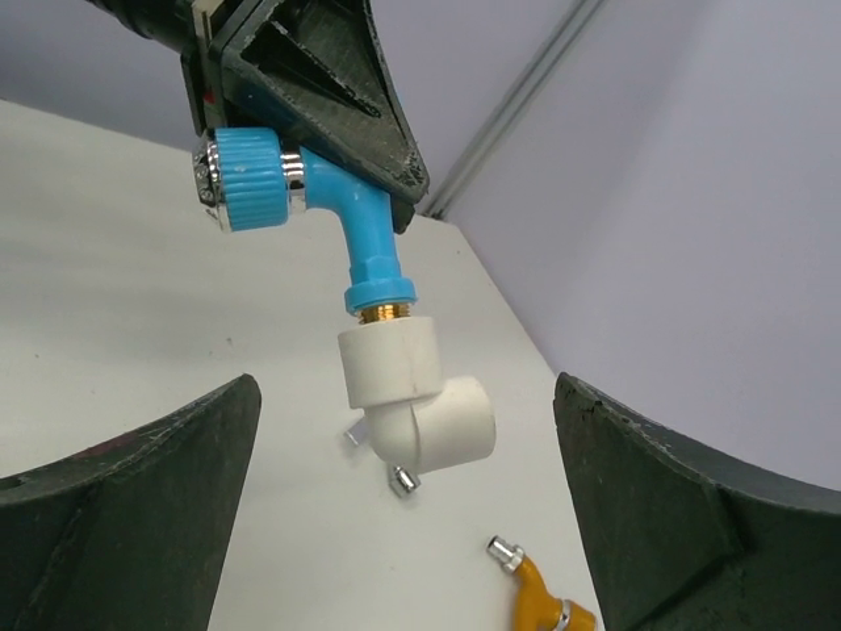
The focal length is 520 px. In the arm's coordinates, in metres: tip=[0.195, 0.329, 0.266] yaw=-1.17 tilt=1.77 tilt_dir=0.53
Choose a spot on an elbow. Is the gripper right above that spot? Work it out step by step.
Elbow: at (414, 395)
Going straight down, the gripper lands: below the image
Gap right in the image ≈ 0.016 m
Gap up in the image ≈ 0.022 m
Image right, in the arm's axes = (cos(yaw), sin(yaw)) = (cos(-1.17), sin(-1.17)) = (0.390, -0.921)
Image up, in the arm's axes = (-sin(yaw), cos(yaw)) = (0.921, 0.390)
Move = gap right · image right + gap up · image up = 0.016 · (0.390, -0.921) + 0.022 · (0.921, 0.390) = (0.027, -0.006) m
Goal = tip + move = (0.195, 0.329) + (0.027, -0.006) = (0.222, 0.323) m
Length of the move = √(0.027² + (-0.006)²) = 0.028 m
Lined up (within 0.02 m)? 0.028 ≥ 0.02, so no
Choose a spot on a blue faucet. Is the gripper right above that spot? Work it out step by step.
Blue faucet: at (369, 226)
Going straight down, the gripper lands: below the image
Gap right in the image ≈ -0.021 m
Gap up in the image ≈ 0.071 m
Image right, in the arm's axes = (cos(yaw), sin(yaw)) = (cos(-1.17), sin(-1.17)) = (0.390, -0.921)
Image up, in the arm's axes = (-sin(yaw), cos(yaw)) = (0.921, 0.390)
Move = gap right · image right + gap up · image up = -0.021 · (0.390, -0.921) + 0.071 · (0.921, 0.390) = (0.057, 0.047) m
Goal = tip + move = (0.195, 0.329) + (0.057, 0.047) = (0.252, 0.376) m
Length of the move = √(0.057² + 0.047²) = 0.074 m
Lined up (within 0.02 m)? 0.074 ≥ 0.02, so no
